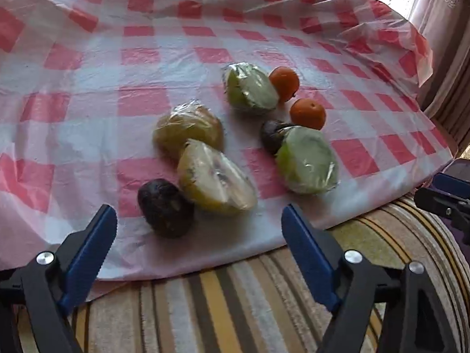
**How far back from the lens is the striped towel at (239, 330) in inches? Format: JSON**
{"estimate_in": 4.3}

**Which of the orange at (306, 112) and the red-and-white checked plastic cloth at (64, 56) is the camera farther from? Format: JSON**
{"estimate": "red-and-white checked plastic cloth"}

**What's the actual width across the fruit at (211, 180) in inches? Format: JSON**
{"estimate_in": 2.4}

**What's the straight distance from the fruit at (211, 180) over to the orange at (306, 112) in inches? Format: JSON**
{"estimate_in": 5.7}

